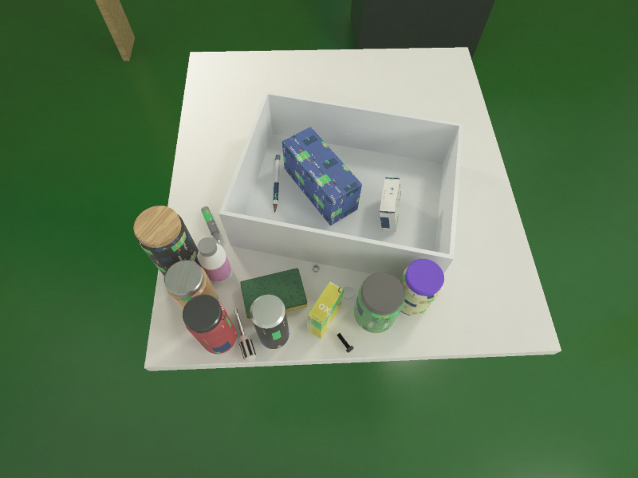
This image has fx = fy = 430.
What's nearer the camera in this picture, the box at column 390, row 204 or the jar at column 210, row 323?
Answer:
The jar
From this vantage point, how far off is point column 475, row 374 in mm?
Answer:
Roughly 1481 mm
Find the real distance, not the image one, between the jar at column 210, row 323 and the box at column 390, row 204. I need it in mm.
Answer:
Roughly 391 mm
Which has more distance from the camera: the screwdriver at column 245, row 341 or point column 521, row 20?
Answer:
Point column 521, row 20
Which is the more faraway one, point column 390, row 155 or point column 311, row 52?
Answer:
Point column 311, row 52
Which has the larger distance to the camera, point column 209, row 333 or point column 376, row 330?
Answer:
Point column 376, row 330
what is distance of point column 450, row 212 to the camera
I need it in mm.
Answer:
Roughly 757 mm
